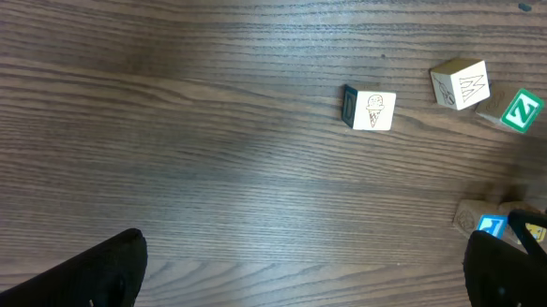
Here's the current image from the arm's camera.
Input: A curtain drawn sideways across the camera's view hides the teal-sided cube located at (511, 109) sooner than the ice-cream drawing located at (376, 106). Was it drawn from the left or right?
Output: right
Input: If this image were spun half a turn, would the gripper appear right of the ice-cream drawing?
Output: yes
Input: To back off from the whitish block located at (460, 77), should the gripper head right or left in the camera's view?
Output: left
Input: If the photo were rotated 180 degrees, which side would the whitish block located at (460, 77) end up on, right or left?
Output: left
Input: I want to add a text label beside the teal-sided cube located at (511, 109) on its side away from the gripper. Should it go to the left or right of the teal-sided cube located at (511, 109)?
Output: right
